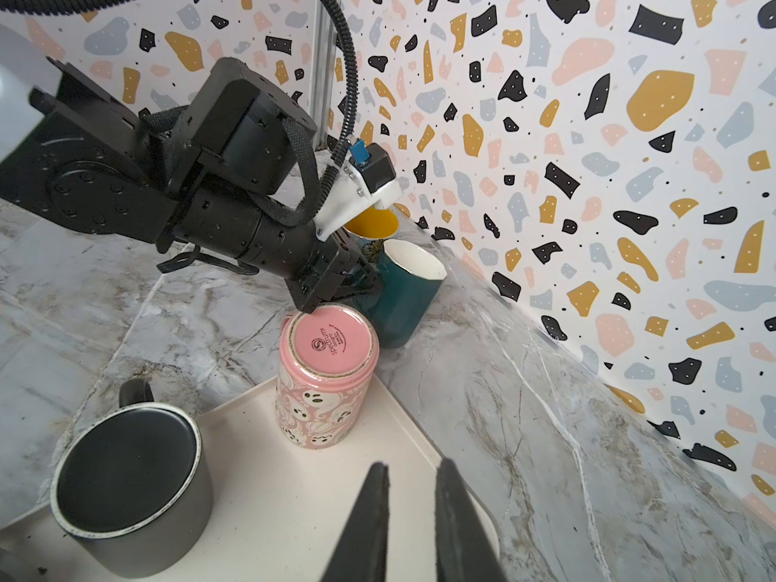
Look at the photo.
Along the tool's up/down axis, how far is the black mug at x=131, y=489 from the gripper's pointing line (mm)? Down by 133 mm.
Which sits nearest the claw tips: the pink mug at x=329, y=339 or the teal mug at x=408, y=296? The pink mug.
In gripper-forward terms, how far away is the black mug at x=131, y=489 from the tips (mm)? 89 mm.
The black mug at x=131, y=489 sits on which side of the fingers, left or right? Left.
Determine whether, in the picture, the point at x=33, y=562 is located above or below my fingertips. Below.
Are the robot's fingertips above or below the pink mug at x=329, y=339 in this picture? Below.
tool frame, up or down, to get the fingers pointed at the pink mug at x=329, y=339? Down.
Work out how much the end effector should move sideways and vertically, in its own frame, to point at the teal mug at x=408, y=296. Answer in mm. Left by 1 mm; down by 122 mm.
